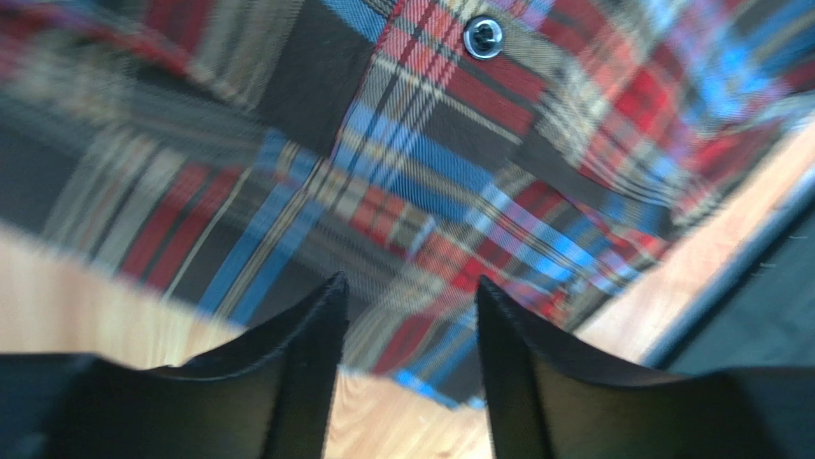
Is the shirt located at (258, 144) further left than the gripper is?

yes

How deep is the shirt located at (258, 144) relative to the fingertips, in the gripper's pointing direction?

~47 millimetres

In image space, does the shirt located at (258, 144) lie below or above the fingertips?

above

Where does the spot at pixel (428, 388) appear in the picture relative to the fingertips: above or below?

below

